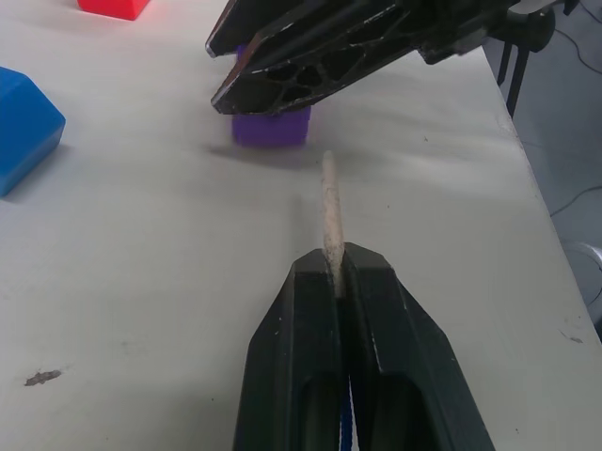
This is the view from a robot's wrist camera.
Camera-to-spot at pixel column 92, row 191 range?
A. 6 cm B. 1 cm C. 3 cm D. 13 cm
Answer: D.
the depth at the spot at pixel column 329, row 288?
A. 7 cm B. 5 cm
Answer: A.
What depth would a depth sensor at the camera report for the spot at pixel column 278, row 83?
A. 31 cm B. 12 cm C. 19 cm
Answer: B.
what is distance of the spot at pixel column 31, row 102 to the camera
A. 3 cm B. 11 cm C. 22 cm D. 6 cm
Answer: B.
